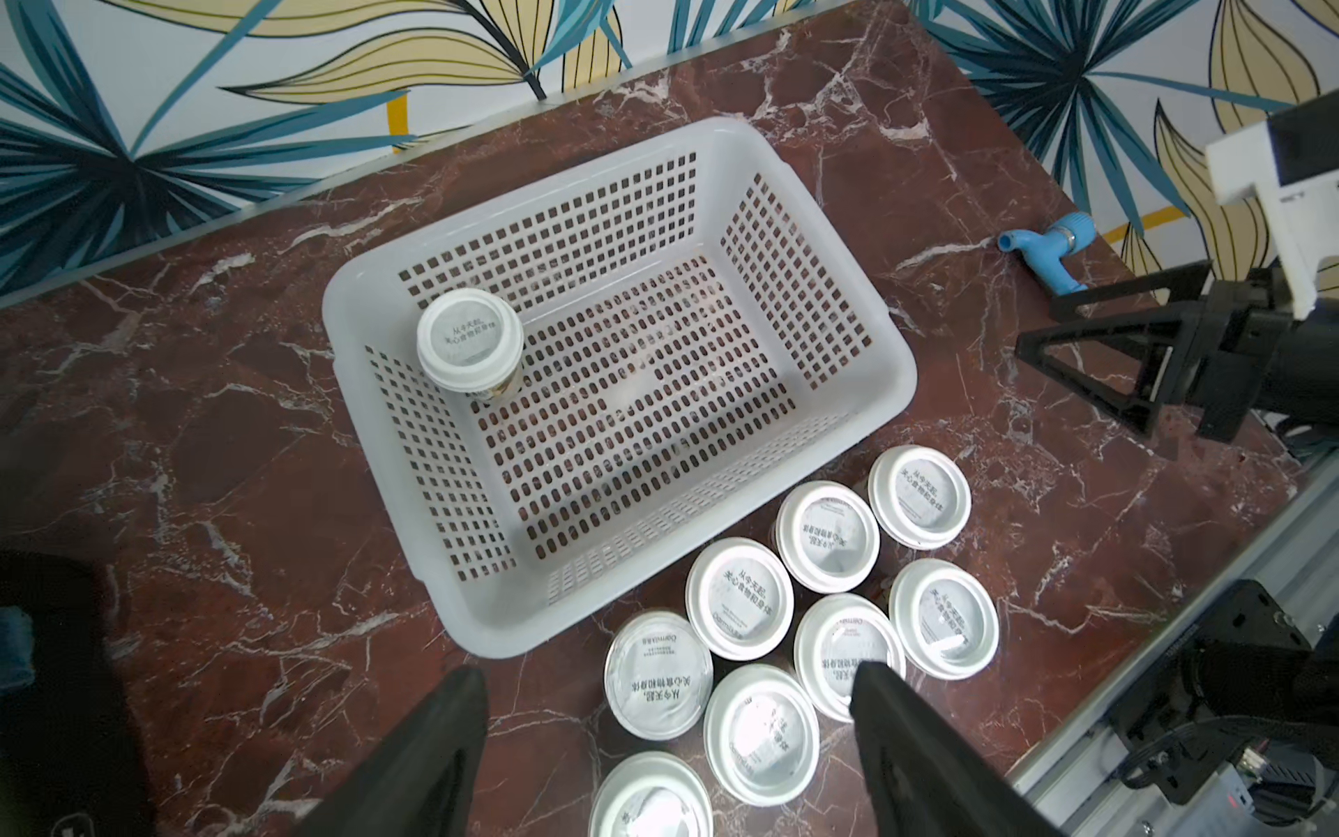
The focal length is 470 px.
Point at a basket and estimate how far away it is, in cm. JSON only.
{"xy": [448, 586], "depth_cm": 26.7}
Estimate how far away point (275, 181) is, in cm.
44.6
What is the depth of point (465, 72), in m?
0.462
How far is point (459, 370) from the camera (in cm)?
31.7
